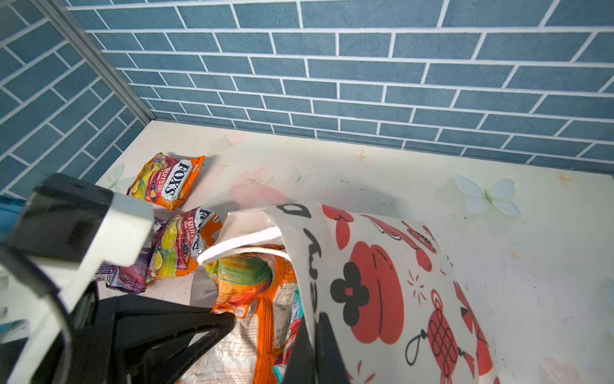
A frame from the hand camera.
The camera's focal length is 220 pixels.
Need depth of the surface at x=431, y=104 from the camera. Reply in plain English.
In this image, the depth of the surface at x=431, y=104 is roughly 0.416 m.
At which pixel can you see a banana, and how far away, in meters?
I can't spot any banana.
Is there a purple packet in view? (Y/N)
Y
